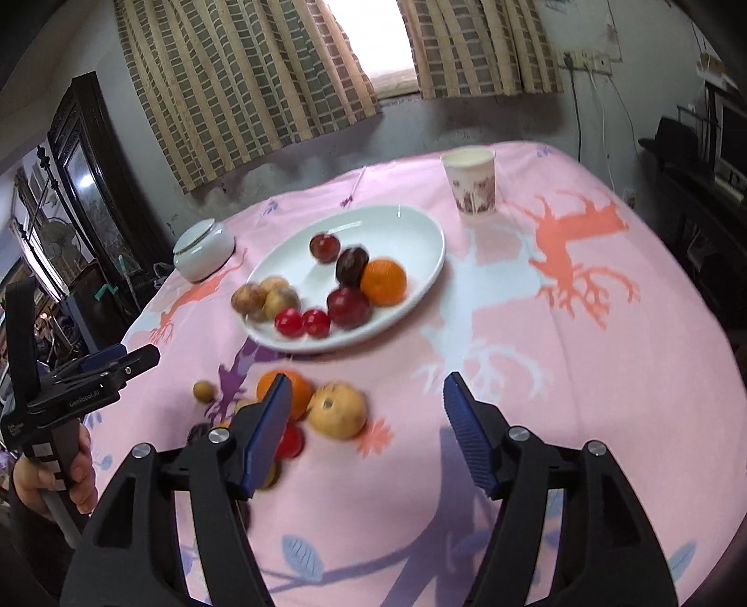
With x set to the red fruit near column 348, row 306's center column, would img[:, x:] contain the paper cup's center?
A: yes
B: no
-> A
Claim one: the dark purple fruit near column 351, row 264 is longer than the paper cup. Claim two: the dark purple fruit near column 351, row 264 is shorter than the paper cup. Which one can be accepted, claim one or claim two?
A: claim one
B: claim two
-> B
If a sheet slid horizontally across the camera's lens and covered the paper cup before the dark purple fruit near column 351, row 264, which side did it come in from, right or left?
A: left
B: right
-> B
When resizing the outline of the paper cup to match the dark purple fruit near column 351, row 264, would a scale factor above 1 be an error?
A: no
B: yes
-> B
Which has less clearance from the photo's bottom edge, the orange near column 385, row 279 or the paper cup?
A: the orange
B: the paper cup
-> A
